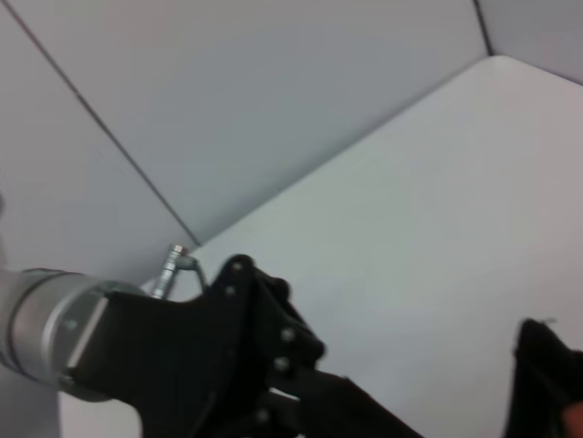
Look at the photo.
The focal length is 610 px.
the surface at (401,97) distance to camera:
0.74m.
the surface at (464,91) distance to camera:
0.70m.
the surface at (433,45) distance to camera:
0.72m.
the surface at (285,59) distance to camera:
0.66m.
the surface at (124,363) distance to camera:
0.25m.
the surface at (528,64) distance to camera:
0.69m.
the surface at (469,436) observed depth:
0.41m.
